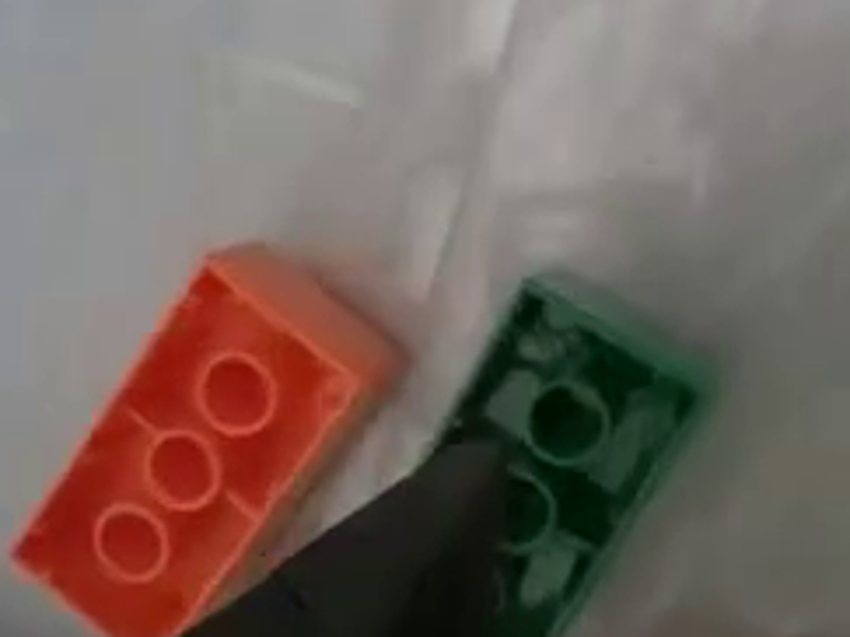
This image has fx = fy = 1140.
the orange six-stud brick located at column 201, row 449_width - 0.033 meters
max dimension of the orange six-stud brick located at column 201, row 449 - 0.069 meters
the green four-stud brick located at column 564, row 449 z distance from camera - 0.168 meters
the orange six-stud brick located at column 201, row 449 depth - 0.181 meters
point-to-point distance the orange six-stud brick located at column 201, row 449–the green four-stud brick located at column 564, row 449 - 0.059 meters
